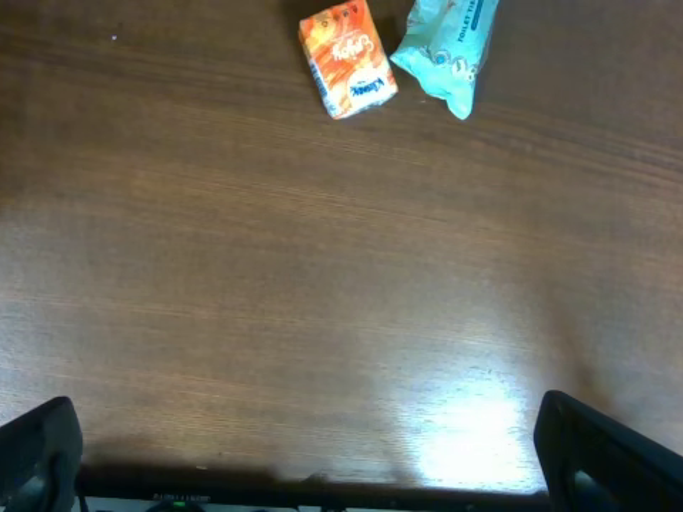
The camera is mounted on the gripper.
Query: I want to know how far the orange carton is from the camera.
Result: around 345 mm
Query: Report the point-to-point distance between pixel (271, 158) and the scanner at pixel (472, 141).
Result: not in this picture
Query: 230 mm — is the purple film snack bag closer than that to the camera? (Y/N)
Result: not found
